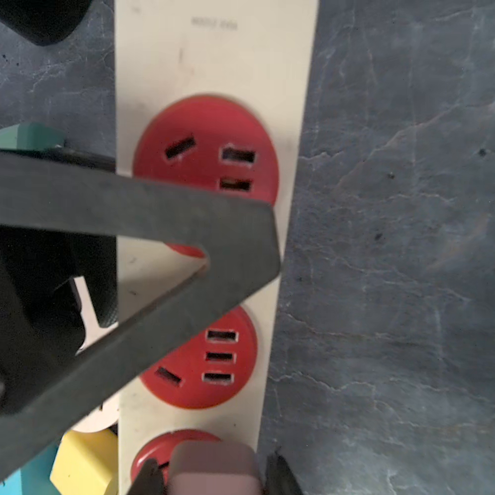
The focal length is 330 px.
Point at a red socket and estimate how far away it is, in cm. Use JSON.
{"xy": [204, 146], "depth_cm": 7.5}
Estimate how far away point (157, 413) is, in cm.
9.6
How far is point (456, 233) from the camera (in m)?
0.130
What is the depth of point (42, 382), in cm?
7.2
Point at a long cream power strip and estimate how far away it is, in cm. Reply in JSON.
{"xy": [228, 48], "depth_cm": 7.1}
